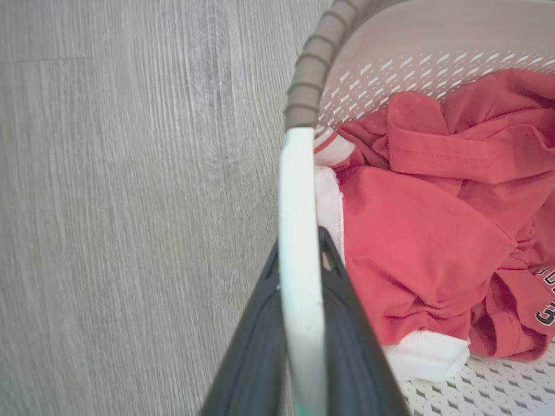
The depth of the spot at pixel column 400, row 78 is 164 mm.
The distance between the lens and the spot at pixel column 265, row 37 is 282 mm.
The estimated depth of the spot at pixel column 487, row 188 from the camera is 189 mm.
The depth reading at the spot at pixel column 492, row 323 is 197 mm.
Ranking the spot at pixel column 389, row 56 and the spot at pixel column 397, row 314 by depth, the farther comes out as the spot at pixel column 397, row 314.
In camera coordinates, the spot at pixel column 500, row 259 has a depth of 181 mm.
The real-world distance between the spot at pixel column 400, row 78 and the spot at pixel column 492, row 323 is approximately 195 mm.
